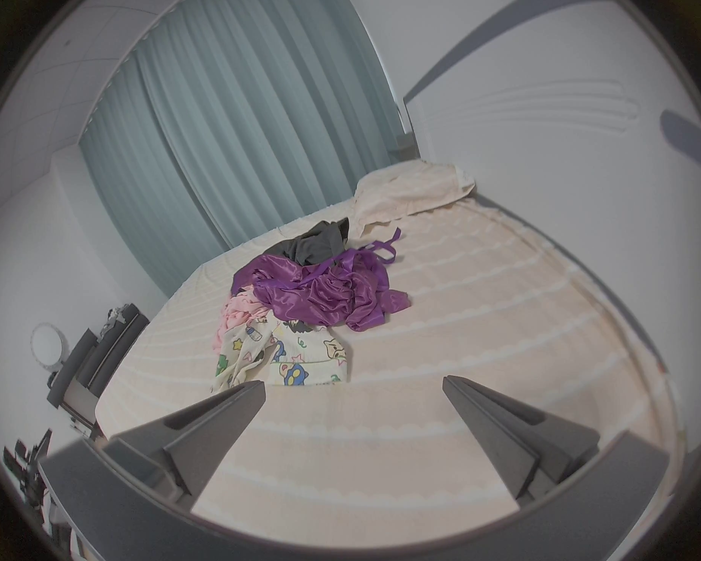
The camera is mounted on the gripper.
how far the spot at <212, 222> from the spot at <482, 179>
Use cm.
~198.4 cm.
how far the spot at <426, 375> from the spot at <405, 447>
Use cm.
~9.4 cm.
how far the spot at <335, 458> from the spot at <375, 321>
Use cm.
~21.3 cm.
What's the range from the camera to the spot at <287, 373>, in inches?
~11.9 in.
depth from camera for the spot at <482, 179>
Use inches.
~18.0 in.
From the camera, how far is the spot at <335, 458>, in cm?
~18.3 cm.
